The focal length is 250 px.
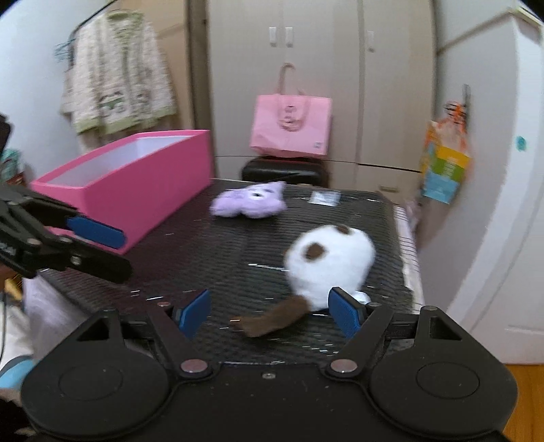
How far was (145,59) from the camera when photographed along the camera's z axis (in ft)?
3.07

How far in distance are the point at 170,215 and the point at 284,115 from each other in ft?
2.54

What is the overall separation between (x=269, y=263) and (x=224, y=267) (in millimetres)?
51

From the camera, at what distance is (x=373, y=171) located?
3.630 ft

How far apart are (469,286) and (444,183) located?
33.4cm

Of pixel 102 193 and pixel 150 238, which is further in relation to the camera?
pixel 150 238

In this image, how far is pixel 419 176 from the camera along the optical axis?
1.06 metres

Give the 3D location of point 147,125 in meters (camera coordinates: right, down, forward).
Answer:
(-0.611, -0.558, 1.095)

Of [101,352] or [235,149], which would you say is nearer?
[101,352]

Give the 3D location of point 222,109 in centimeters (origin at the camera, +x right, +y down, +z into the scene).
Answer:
(-21.8, -60.8, 110.1)

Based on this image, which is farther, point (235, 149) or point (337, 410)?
point (235, 149)

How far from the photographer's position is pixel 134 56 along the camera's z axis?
880 millimetres

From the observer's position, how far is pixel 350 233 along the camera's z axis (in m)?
0.21

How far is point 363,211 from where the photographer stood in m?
0.38

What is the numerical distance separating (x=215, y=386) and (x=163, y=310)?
0.160 ft

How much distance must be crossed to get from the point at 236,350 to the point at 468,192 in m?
0.80

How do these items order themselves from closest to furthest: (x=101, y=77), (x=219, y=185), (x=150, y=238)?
(x=150, y=238) < (x=219, y=185) < (x=101, y=77)

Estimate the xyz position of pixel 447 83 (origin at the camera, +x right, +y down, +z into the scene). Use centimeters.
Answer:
(74.5, -63.5, 70.8)

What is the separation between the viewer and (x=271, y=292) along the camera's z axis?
0.25m

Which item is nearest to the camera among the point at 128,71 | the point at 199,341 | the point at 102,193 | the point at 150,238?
the point at 199,341

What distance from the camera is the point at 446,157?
0.61m

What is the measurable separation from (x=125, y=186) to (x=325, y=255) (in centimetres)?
26.0

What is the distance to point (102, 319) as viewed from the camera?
7.4 cm
